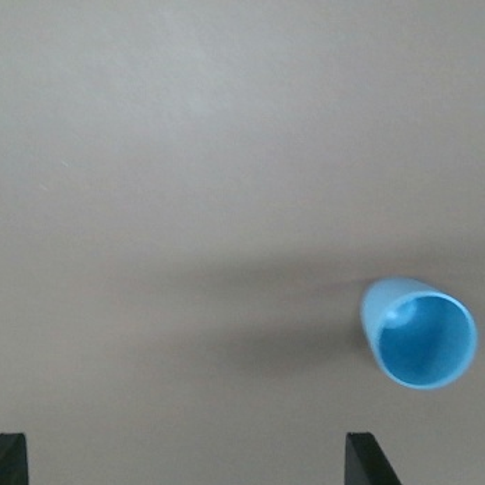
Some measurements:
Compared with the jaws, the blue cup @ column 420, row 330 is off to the right.
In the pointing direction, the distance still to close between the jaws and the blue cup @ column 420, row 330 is 0.336 m.
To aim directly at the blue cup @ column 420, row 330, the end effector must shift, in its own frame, down.
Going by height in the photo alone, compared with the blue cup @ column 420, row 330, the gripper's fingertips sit lower.
